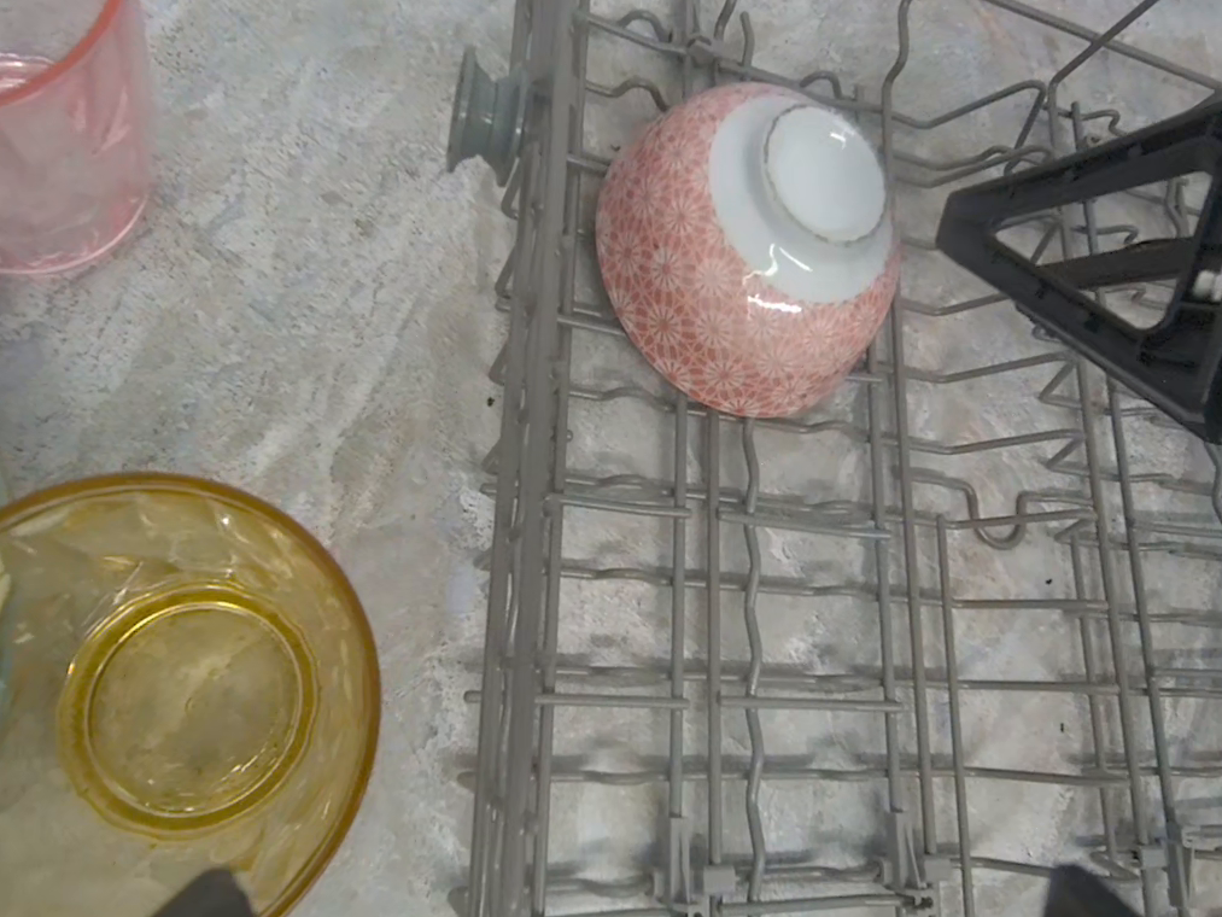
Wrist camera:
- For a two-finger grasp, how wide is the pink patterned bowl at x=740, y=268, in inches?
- 4.0 in
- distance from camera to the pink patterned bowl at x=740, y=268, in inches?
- 10.0 in
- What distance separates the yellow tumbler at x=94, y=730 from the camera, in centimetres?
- 21.1 cm
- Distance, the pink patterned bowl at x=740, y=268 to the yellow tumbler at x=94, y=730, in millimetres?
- 215 mm
